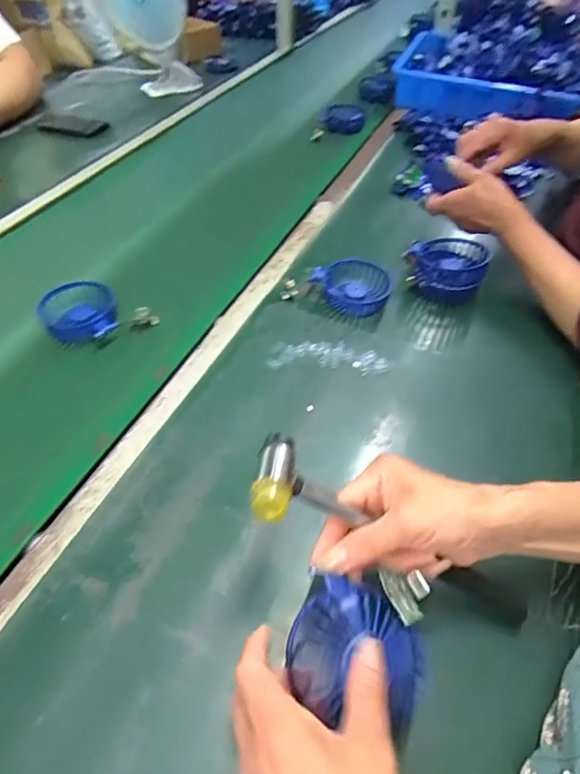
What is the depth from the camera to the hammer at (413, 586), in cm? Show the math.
Edge pixels: (259, 449), (520, 626)
True span across the line of sight ≈ 22.2 cm
Apparent span = √((520 - 259)² + (626 - 449)²) = 315 px
Focal length ≈ 470 px
Depth = focal length × true span / apparent span = 470 × 22.2 / 315 = 33.1 cm
